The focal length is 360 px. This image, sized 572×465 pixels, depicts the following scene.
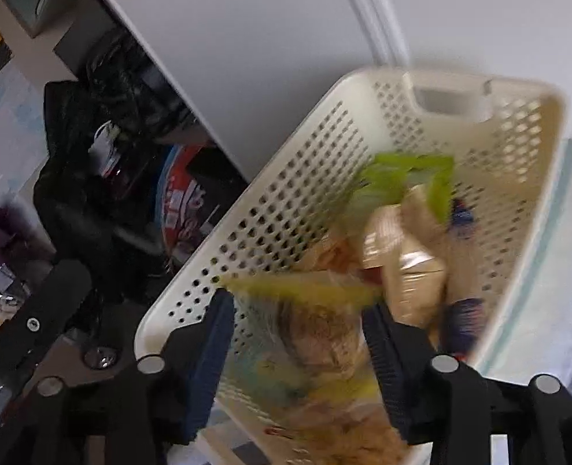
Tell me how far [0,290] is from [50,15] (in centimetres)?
127.2

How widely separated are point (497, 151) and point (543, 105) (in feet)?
0.197

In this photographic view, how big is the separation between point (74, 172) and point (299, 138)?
3.535ft

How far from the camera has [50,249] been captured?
1.641 metres

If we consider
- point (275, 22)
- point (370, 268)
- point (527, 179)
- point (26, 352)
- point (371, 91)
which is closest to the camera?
point (26, 352)

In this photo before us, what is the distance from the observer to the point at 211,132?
2.163ft

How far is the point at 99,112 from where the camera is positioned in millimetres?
1451

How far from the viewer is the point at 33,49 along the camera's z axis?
130.0cm

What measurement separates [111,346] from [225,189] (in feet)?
3.952

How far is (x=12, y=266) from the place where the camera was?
124.8cm

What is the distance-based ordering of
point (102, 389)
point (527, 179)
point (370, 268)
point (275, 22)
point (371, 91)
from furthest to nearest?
point (275, 22) > point (371, 91) > point (527, 179) > point (370, 268) > point (102, 389)

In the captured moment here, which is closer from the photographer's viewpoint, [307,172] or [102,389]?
[102,389]

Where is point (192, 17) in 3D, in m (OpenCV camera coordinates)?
(-0.124, -0.275, 0.390)

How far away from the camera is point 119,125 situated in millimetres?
866

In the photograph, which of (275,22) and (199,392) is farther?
(275,22)

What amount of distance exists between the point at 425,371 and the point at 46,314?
0.127 m

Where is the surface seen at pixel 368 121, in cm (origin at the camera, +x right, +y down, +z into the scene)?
(7.1, -9.5, 29.3)

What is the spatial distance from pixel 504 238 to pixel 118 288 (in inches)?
49.24

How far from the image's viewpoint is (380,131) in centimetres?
29.9

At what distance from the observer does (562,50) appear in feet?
0.584

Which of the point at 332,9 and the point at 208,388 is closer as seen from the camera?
the point at 208,388

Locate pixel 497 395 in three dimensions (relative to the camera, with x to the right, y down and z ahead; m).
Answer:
(0.049, 0.040, 0.067)

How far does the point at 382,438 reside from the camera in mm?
155
